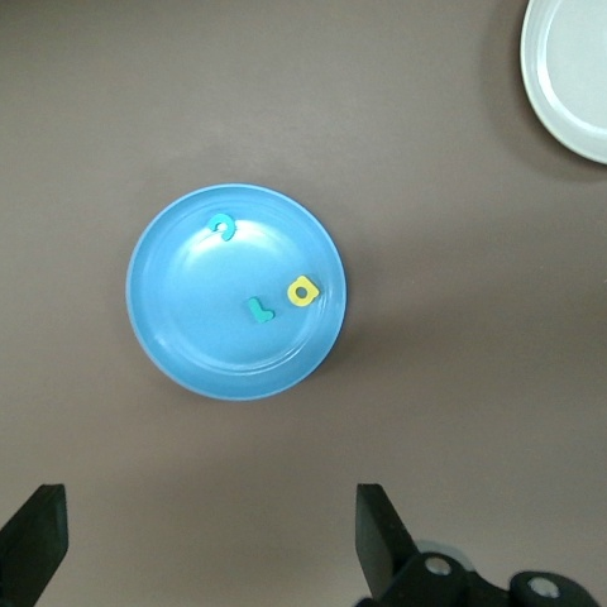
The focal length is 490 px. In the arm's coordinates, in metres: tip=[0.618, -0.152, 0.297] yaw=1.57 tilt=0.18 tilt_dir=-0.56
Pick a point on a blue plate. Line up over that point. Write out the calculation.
Blue plate: pixel (235, 290)
Spot straight below the gripper: (264, 297)
Error right in the picture ≈ -0.027 m
Error up in the picture ≈ 0.007 m
Picture right, in the arm's axes = (cos(yaw), sin(yaw)) = (cos(1.57), sin(1.57)) = (0.001, 1.000)
Picture up, in the arm's axes = (-sin(yaw), cos(yaw)) = (-1.000, 0.001)
Move = error right × picture right + error up × picture up = -0.027 × (0.001, 1.000) + 0.007 × (-1.000, 0.001) = (-0.007, -0.027) m
Goal = tip + move = (0.618, -0.152) + (-0.007, -0.027) = (0.611, -0.179) m
Length of the move = √((-0.007)² + (-0.027)²) = 0.028 m
Lined up to begin with (within 0.02 m)? 0.028 ≥ 0.02, so no
